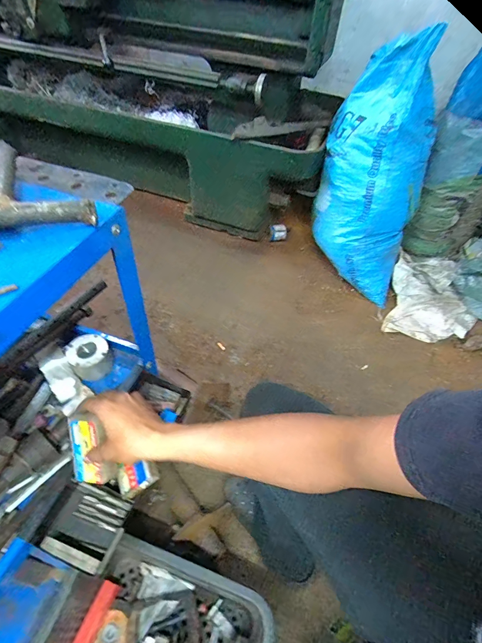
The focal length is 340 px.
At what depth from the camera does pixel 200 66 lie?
123.8 cm

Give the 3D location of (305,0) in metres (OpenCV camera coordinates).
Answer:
(0.173, -0.857, 0.904)

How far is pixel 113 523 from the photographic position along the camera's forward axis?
526mm

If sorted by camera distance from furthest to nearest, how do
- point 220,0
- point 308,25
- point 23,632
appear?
point 220,0
point 308,25
point 23,632

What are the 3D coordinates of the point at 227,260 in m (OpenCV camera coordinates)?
(-0.062, -0.276, 1.524)

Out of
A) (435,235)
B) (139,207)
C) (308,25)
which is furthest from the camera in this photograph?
(139,207)

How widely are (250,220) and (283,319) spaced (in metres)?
0.528

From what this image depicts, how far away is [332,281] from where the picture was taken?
57.13 inches

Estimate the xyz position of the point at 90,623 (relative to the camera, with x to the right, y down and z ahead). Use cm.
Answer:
(-28.8, 57.7, 64.8)

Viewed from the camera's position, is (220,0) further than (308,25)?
Yes

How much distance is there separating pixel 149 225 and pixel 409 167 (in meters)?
1.088

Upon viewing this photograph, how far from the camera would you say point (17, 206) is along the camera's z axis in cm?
37.0

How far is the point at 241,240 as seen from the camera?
5.240ft

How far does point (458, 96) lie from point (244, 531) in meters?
1.590

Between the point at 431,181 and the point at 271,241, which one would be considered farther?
the point at 271,241

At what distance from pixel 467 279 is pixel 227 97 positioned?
3.857 ft

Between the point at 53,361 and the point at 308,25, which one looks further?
the point at 308,25

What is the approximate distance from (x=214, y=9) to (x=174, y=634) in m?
1.746

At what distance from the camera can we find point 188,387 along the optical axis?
3.295ft

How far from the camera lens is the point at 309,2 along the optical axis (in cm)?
91.8

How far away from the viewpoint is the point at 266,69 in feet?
3.996

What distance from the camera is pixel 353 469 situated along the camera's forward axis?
14.50 inches

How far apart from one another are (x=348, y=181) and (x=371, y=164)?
9.9 cm
